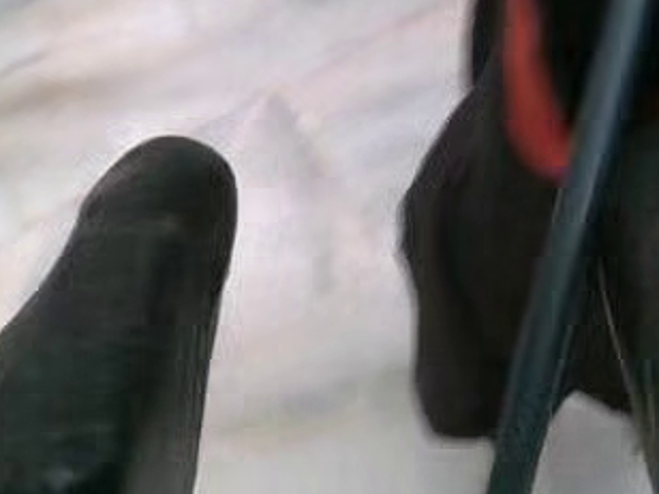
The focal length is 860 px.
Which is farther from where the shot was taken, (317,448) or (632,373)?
(317,448)

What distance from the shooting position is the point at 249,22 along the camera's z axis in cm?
98.0

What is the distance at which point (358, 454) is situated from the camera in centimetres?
82.5

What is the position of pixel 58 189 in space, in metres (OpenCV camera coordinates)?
(-0.292, -0.063, 0.929)

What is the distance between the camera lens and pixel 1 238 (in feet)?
3.007

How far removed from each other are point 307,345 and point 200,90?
0.313 m

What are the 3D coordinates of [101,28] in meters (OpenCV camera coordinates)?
(-0.269, -0.257, 0.993)

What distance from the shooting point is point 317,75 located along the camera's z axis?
952 mm

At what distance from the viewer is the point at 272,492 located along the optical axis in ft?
2.692

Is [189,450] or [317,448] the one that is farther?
[317,448]

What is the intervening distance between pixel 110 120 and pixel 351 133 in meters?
0.271

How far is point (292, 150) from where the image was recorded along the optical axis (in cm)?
92.8

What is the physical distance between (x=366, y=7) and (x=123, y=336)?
0.955 metres

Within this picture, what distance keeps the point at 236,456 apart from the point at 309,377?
9.9cm

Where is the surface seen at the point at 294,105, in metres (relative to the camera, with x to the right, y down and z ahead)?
(-0.039, -0.157, 0.943)

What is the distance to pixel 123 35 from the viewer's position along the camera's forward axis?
3.239 feet

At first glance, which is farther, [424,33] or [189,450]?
[424,33]

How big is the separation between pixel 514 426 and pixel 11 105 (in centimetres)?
97.1

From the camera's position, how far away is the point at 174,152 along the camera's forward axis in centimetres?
9.5

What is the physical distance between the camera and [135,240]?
0.075 m
